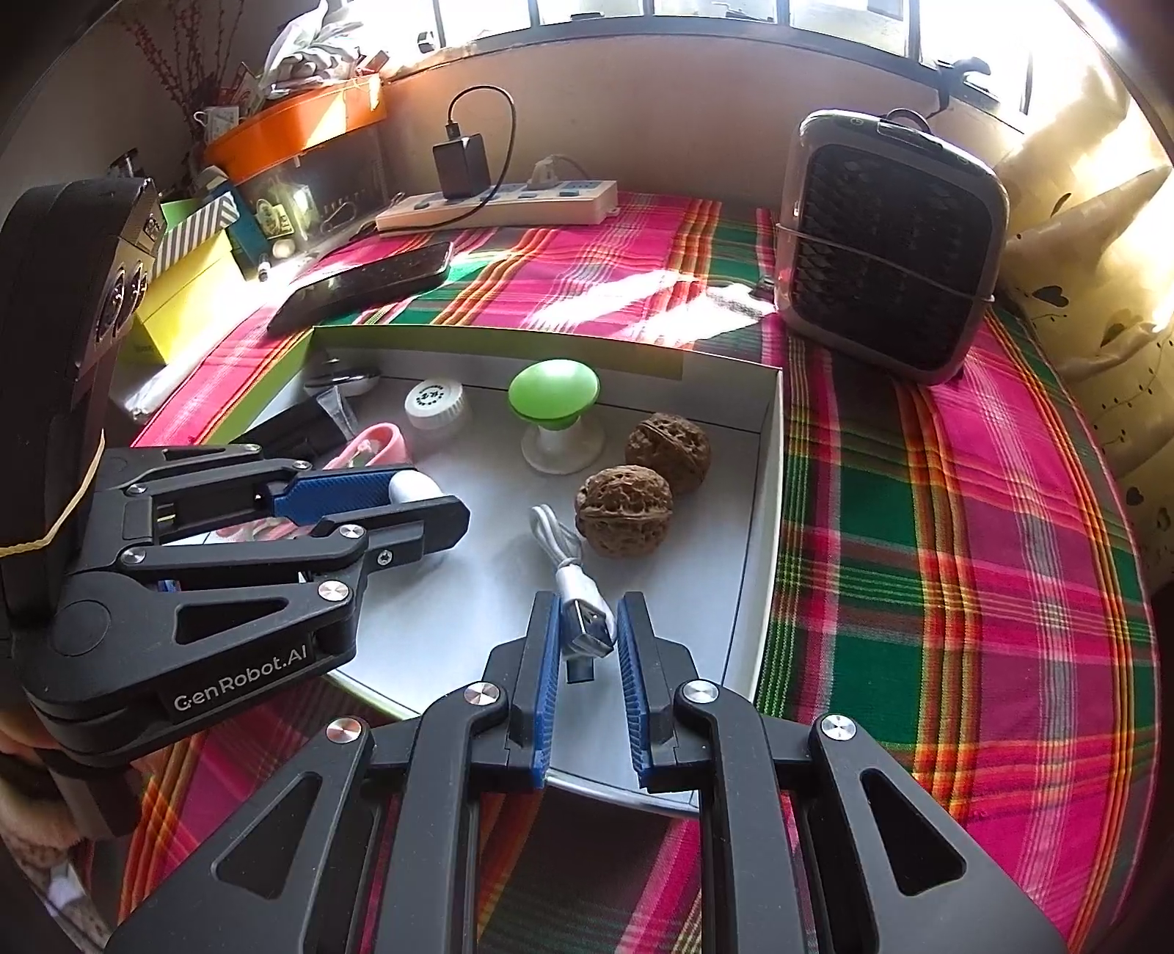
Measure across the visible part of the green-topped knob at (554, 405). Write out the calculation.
Real span ~ 4.4 cm
Endpoints: (551, 359), (560, 474)
Span in the image = sqrt((560 - 551)**2 + (474 - 359)**2) = 115 px
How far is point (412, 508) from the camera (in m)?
0.132
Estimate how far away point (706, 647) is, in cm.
12.9
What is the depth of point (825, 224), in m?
0.165
